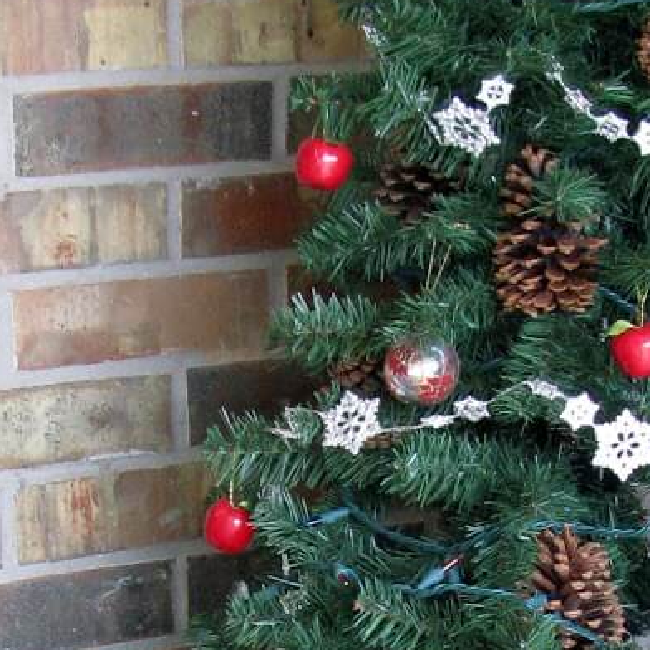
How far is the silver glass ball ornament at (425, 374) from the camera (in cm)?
193.7
